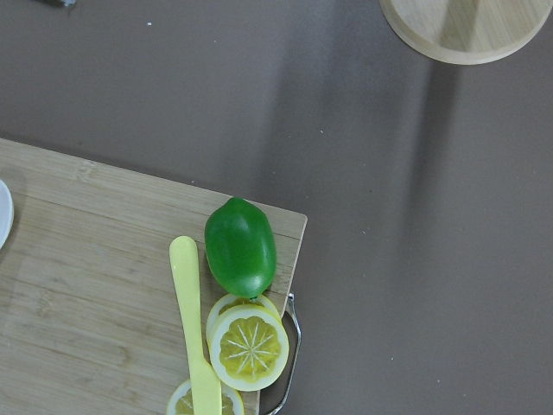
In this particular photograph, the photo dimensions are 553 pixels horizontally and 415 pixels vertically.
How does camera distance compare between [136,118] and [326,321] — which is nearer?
[326,321]

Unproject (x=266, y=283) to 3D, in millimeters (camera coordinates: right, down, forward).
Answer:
(-7, 54, 281)

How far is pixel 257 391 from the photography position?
0.306m

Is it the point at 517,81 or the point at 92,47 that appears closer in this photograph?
the point at 517,81

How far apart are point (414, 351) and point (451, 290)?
0.058 m

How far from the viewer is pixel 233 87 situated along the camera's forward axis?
348mm

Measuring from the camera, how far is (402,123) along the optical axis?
0.338m

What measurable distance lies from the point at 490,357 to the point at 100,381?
1.007ft

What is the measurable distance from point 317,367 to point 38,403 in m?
0.221

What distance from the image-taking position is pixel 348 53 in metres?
0.346

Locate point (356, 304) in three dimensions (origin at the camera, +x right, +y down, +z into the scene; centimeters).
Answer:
(6.5, 8.0, 32.4)

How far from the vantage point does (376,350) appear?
32.0 centimetres

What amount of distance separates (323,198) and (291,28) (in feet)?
0.501

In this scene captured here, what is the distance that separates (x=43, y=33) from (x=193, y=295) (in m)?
0.276

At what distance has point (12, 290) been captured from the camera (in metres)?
0.323

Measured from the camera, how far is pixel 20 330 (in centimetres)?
31.9

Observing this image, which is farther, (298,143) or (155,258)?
(298,143)

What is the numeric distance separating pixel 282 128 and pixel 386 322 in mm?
182

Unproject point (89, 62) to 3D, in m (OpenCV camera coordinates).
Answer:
(-0.168, -0.129, 0.357)

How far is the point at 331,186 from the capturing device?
33.5 centimetres

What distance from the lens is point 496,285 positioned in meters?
0.320
